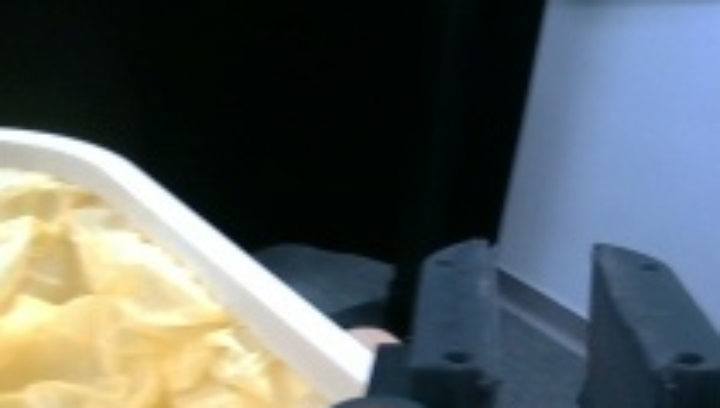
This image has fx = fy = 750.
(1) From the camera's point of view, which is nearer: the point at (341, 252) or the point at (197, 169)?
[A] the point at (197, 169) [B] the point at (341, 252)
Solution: A
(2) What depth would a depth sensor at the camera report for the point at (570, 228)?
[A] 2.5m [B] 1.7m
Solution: B
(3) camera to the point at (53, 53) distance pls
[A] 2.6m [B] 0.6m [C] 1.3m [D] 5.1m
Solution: C
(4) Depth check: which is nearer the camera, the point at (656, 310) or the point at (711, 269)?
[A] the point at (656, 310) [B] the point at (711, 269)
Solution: A
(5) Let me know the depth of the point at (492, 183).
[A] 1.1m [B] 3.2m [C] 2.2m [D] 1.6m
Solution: D
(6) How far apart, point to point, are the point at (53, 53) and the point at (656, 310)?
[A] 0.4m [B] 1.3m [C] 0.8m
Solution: B
